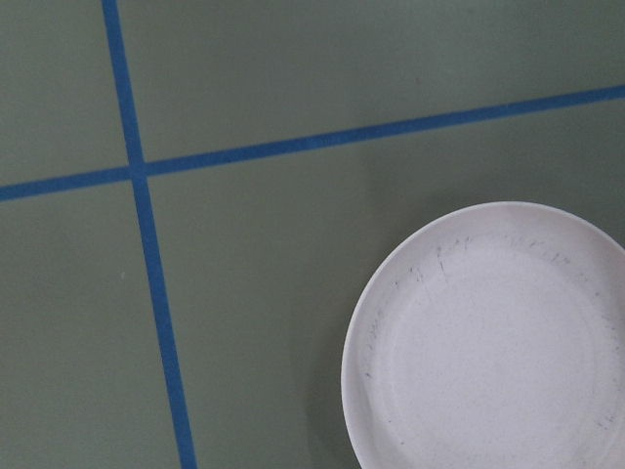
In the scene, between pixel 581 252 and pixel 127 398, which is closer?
pixel 127 398

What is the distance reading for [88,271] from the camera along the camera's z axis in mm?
294

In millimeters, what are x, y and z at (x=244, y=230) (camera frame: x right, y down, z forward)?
(-46, -5, 307)

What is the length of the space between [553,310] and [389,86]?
19.7cm

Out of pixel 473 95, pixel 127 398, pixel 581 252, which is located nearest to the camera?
pixel 127 398

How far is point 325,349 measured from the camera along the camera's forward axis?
30.5 centimetres

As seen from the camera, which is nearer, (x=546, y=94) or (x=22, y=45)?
(x=22, y=45)

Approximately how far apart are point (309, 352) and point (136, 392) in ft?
0.37

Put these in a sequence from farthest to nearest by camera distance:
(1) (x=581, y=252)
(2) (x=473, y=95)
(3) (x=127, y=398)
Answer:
(2) (x=473, y=95)
(1) (x=581, y=252)
(3) (x=127, y=398)

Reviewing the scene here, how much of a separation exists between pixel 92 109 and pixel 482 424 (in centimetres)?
33.7

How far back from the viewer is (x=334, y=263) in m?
0.31

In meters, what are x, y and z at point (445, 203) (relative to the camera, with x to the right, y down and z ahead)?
(0.094, -0.024, 0.323)

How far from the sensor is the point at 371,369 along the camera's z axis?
300 millimetres

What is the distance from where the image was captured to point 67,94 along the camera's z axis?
0.30 m

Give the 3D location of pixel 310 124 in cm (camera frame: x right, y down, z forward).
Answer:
(-0.2, -7.9, 31.8)

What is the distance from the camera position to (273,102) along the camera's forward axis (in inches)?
12.47

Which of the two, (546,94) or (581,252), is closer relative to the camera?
(581,252)

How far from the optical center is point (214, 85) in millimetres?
314

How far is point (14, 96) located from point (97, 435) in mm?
227

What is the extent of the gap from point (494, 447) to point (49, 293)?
310 millimetres

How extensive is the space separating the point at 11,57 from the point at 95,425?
0.25 meters

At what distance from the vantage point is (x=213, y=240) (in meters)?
0.30

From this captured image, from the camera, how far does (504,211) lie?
305 millimetres
